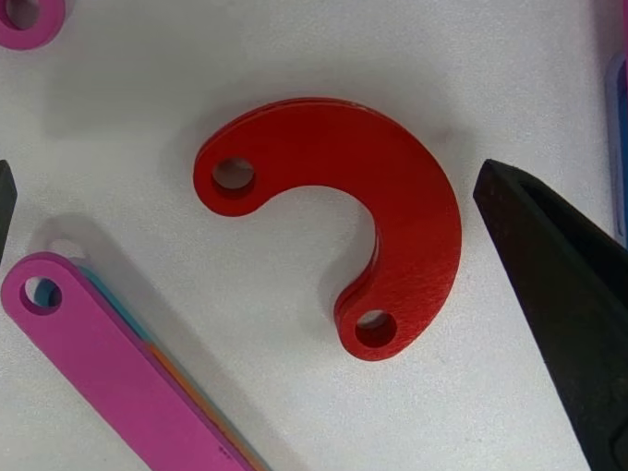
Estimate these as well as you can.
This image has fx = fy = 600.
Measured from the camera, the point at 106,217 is one hundred thirty-six millimetres away.
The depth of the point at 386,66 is one hundred thirty-three millimetres.
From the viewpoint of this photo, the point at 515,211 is one hundred twelve millimetres away.
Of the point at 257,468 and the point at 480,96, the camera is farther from the point at 257,468.
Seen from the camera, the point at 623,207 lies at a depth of one hundred forty-nine millimetres.
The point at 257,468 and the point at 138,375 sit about forty-nine millimetres from each other.
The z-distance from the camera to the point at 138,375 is one hundred thirty-nine millimetres.
